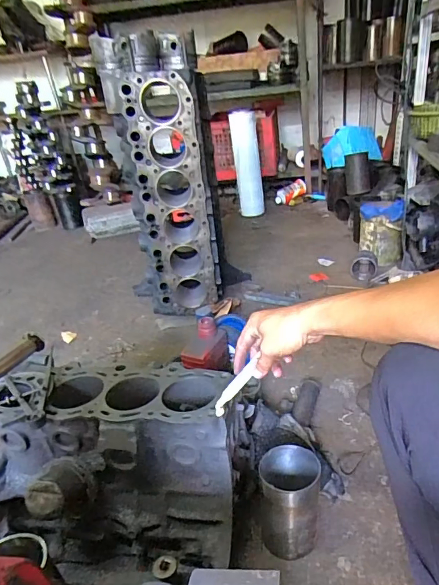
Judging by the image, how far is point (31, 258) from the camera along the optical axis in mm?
2201

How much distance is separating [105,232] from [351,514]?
6.468ft

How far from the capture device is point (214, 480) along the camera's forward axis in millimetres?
648

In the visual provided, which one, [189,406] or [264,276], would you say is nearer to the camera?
[189,406]

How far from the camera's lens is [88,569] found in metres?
0.69

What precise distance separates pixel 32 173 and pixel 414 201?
2113mm

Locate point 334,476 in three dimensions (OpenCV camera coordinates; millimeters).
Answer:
(226, 363, 790)

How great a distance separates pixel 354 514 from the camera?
71.2cm

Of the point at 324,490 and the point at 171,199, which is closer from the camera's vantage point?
the point at 324,490

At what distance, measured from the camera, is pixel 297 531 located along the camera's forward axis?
62.5cm

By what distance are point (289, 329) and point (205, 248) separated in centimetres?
83.5

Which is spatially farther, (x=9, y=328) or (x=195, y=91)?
(x=9, y=328)

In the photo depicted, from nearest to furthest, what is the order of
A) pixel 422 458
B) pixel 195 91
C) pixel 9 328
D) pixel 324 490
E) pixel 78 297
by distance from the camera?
pixel 422 458 < pixel 324 490 < pixel 195 91 < pixel 9 328 < pixel 78 297

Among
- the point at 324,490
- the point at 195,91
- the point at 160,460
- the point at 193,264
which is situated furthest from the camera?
the point at 193,264

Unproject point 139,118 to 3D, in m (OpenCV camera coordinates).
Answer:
(-0.199, -0.436, 1.227)

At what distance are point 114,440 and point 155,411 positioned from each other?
7.5 cm

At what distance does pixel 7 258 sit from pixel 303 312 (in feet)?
6.49

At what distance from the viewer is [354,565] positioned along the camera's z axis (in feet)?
2.06

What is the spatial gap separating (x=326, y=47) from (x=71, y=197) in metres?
1.59

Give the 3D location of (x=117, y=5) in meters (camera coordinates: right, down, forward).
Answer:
(-0.499, -1.442, 2.524)

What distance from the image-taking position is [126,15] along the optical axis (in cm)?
258.7

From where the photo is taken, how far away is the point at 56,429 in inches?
26.36

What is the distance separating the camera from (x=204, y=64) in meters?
2.52
